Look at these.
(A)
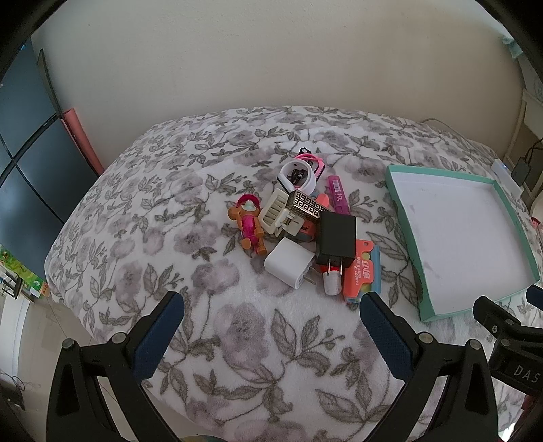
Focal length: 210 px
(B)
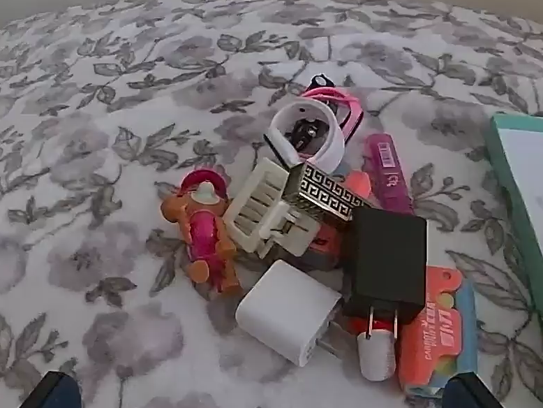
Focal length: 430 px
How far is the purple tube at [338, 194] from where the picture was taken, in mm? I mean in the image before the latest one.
281 mm or so.
